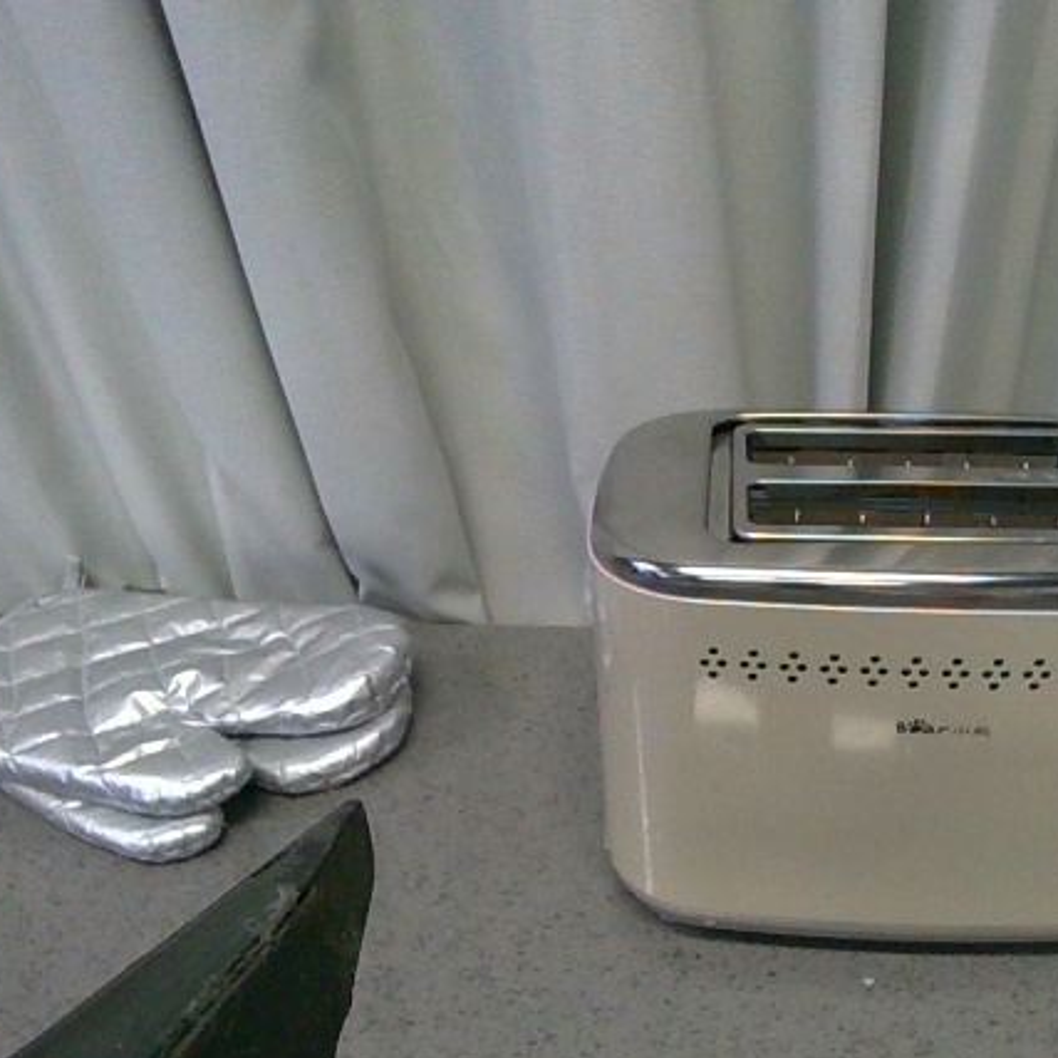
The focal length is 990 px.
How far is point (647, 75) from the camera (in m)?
0.450
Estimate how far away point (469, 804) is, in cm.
48.4
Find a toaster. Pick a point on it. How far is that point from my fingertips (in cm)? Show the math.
Where the fingertips would meet: pixel (755, 828), depth: about 10.0 cm
Toaster: pixel (937, 667), depth: about 32.5 cm
Forward = object depth - fingertip depth = 32.5 - 10.0 = 22.5 cm
Right of the fingertips: about 7.8 cm
Down from the fingertips: about -0.2 cm
Straight-line distance = sqrt(forward^2 + right^2 + down^2) = sqrt(22.5^2 + 7.8^2 + (-0.2)^2) = 23.8 cm
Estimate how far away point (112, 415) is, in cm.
56.7
